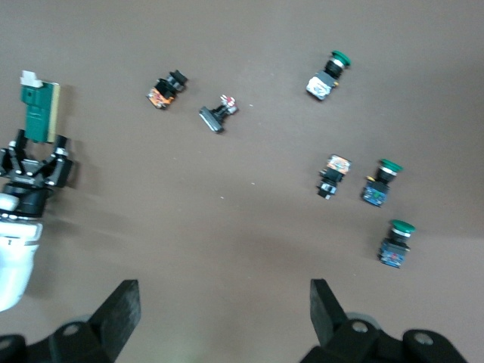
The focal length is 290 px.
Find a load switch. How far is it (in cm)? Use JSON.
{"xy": [39, 114], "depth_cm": 58.8}
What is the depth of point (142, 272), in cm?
63.1
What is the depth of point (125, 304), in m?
0.133
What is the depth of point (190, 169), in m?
0.581
